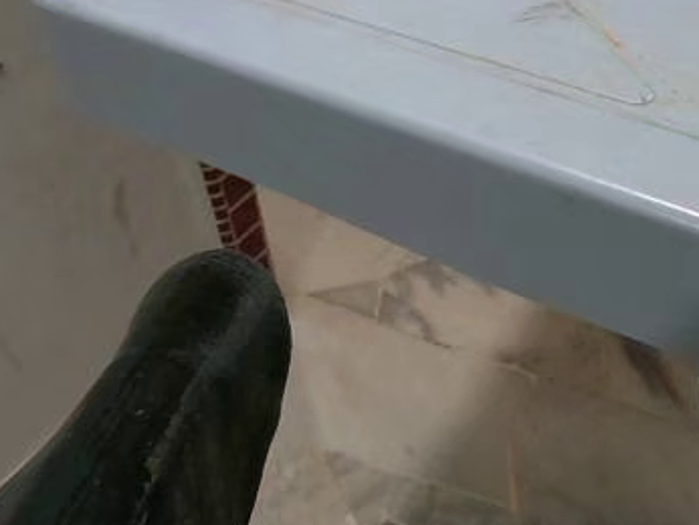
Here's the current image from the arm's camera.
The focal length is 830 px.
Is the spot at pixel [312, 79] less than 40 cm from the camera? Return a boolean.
True
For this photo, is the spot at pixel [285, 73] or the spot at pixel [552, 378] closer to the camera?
The spot at pixel [285, 73]
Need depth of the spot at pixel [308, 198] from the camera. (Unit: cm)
Approx. 23.2 cm
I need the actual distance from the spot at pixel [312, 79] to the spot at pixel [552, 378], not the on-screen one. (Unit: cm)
Approx. 83.2 cm
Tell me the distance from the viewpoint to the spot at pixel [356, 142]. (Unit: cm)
Approx. 20.8 cm
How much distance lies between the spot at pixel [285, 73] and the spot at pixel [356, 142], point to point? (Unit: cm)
Approx. 2.7 cm
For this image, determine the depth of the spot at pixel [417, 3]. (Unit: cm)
Approx. 23.7 cm
